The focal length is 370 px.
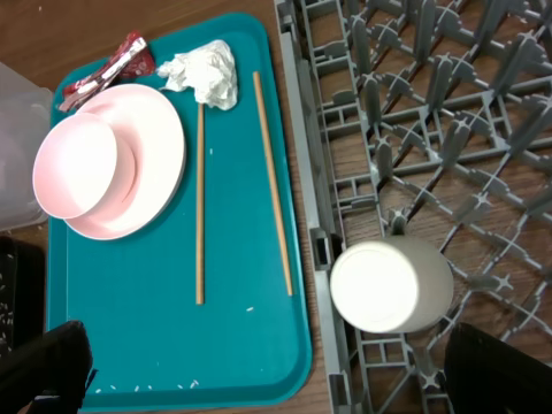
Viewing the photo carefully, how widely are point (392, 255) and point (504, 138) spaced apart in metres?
0.17

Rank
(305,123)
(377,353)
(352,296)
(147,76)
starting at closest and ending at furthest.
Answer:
1. (352,296)
2. (305,123)
3. (377,353)
4. (147,76)

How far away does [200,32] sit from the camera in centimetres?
43.6

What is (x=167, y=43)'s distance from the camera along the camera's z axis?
44.6 centimetres

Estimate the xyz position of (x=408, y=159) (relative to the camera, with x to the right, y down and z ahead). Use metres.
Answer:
(0.121, -0.043, 0.342)

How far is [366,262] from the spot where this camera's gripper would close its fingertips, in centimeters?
15.4

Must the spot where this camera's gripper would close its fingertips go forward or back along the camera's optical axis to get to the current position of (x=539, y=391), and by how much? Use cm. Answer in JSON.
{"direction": "back", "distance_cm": 3.0}

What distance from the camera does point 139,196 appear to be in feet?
1.35

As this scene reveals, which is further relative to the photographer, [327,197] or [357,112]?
[357,112]

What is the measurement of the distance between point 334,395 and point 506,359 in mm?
189

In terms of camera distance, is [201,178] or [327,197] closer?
[327,197]

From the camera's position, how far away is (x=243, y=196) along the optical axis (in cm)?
38.7

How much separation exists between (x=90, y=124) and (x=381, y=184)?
320mm

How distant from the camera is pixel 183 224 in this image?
0.40 metres

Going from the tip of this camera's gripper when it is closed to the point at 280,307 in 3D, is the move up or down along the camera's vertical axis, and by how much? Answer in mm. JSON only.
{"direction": "down", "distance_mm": 61}

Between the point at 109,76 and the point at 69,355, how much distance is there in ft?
1.42

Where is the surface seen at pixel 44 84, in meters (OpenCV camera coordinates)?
(-0.330, -0.174, 0.517)

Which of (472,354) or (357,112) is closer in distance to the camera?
(472,354)

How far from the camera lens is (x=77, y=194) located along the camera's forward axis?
16.22 inches

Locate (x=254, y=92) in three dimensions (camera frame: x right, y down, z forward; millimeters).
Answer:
(-23, -125, 406)

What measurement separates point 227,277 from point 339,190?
14.1cm

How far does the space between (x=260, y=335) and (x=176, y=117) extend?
0.24 meters

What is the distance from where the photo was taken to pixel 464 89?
338 mm

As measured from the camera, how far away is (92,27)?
509 millimetres

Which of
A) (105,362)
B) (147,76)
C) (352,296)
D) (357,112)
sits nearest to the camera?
(352,296)

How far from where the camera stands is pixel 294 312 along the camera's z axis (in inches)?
13.74

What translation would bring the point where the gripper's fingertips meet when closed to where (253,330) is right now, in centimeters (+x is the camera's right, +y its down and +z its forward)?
(-1.9, 8.4, 26.3)
